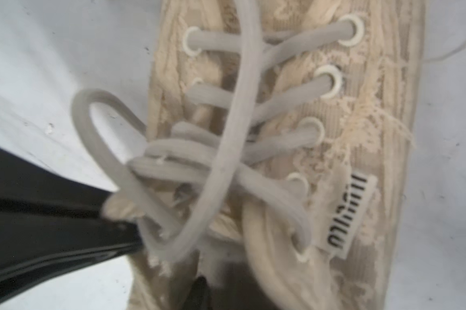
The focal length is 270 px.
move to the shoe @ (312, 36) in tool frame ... 22 millimetres right, then 77 millimetres up, then 26 millimetres forward.
